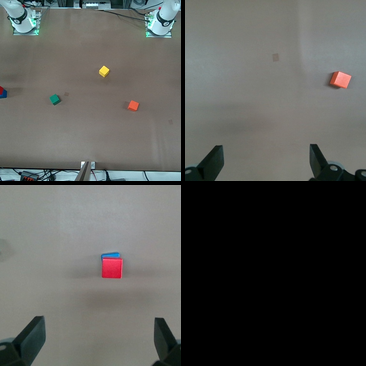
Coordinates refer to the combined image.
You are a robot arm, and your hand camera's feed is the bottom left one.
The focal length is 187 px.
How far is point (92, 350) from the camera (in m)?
0.579
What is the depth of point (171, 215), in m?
0.549
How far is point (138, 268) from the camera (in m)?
0.560
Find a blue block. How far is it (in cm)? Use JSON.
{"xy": [110, 255], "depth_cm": 49.8}
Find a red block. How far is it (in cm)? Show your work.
Pixel: (112, 267)
Opposite edges: (101, 268), (122, 268)
Span in the image = 122 - 101 = 21 px
Physical span ≈ 4.9 cm
Distance from the camera = focal length × physical span / span in the image = 187 × 4.9 / 21 = 43.6 cm
